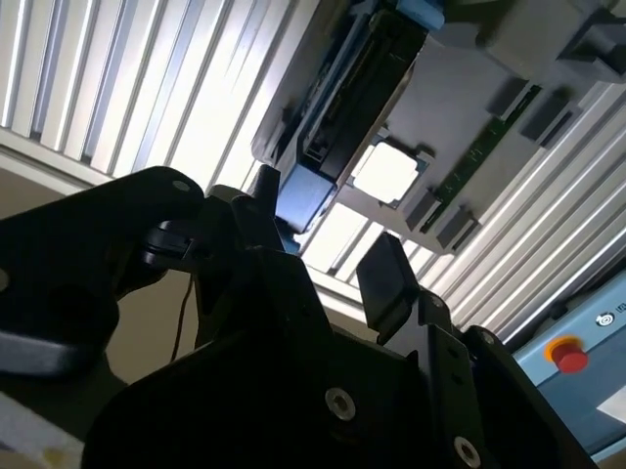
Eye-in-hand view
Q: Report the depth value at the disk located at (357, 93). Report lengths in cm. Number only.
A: 14.7
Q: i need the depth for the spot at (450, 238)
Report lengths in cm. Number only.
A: 32.6
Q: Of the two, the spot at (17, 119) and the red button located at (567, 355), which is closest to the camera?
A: spot at (17, 119)
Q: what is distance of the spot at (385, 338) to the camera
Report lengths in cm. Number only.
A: 12.1
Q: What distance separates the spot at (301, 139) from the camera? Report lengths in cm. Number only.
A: 16.7
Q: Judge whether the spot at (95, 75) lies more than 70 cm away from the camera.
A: no
